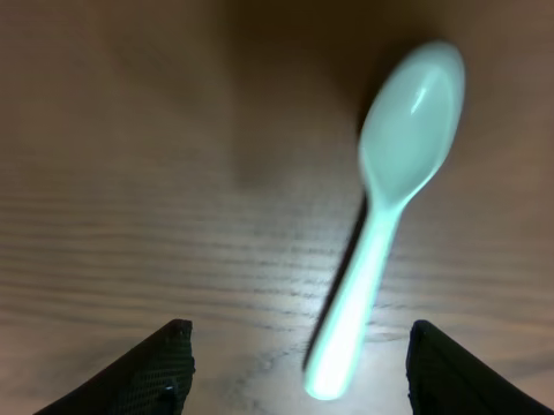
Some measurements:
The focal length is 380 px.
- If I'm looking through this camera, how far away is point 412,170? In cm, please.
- The distance from the camera to point 412,170 is 13.1 cm.
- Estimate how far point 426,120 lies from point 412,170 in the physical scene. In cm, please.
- The actual distance between point 412,170 and point 426,120 is close to 1.8 cm.
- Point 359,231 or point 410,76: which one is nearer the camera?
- Between point 359,231 and point 410,76, the one that comes first in depth is point 410,76.
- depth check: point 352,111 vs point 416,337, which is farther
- Between point 352,111 and point 416,337, the greater distance from the camera belongs to point 352,111.
